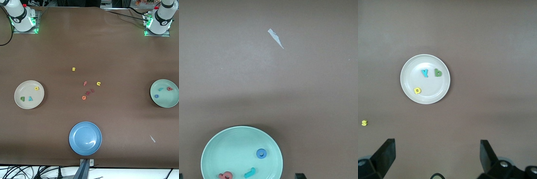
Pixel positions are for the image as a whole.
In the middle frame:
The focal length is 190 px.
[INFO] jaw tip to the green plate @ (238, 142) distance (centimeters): 30.5
